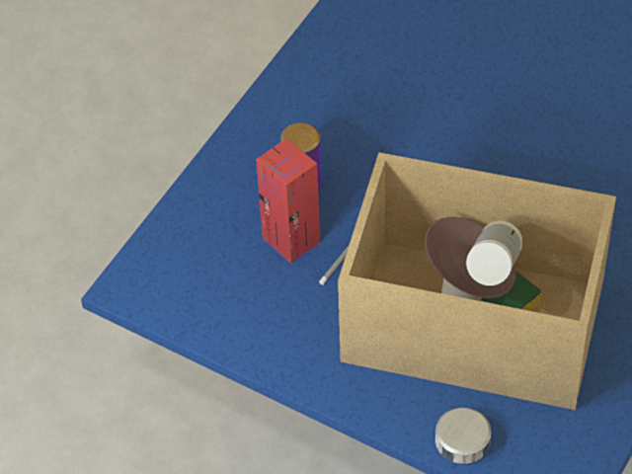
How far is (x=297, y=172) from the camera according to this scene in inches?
122.06

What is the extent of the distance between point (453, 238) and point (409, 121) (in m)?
0.378

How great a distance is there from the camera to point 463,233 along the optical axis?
10.274ft

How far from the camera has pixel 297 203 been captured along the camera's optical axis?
314.6 centimetres

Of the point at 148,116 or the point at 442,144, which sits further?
the point at 148,116

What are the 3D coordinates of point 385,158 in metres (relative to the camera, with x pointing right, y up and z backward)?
(0.111, 0.125, -3.099)

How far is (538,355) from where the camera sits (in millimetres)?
2971

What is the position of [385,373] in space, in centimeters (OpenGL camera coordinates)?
(11.1, -21.8, -311.3)

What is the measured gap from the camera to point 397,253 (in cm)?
325.6

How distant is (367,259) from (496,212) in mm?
219

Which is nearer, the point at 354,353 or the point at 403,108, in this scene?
the point at 354,353

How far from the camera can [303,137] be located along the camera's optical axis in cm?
325.9

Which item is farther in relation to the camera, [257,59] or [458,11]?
[257,59]

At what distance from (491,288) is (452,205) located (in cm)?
15.8

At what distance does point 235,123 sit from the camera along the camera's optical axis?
11.294 feet

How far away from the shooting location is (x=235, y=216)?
130.54 inches

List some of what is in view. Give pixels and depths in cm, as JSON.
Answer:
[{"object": "can", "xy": [463, 435], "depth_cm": 299.8}, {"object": "bottle", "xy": [495, 253], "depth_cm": 297.0}]

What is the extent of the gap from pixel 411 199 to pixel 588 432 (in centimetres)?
46.8
